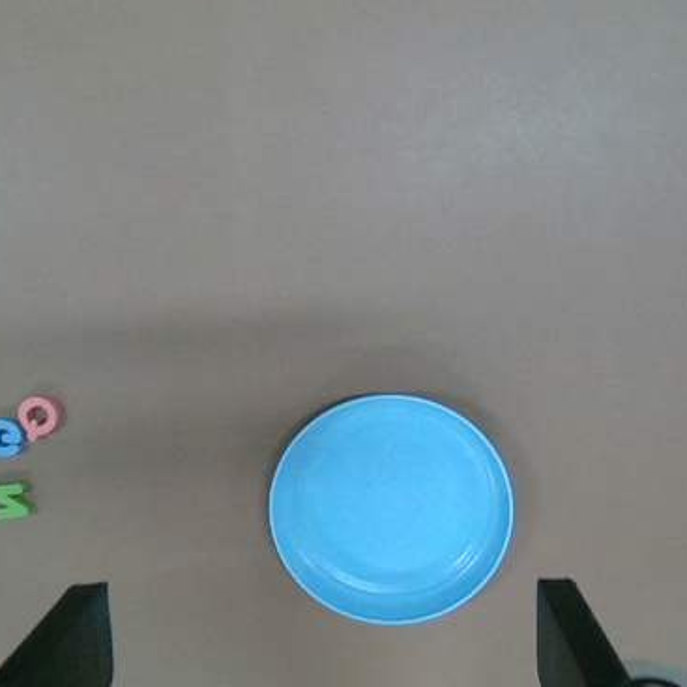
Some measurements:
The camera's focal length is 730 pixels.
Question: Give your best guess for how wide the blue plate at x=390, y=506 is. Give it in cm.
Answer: 19.9

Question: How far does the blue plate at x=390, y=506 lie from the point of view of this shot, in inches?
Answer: 23.9

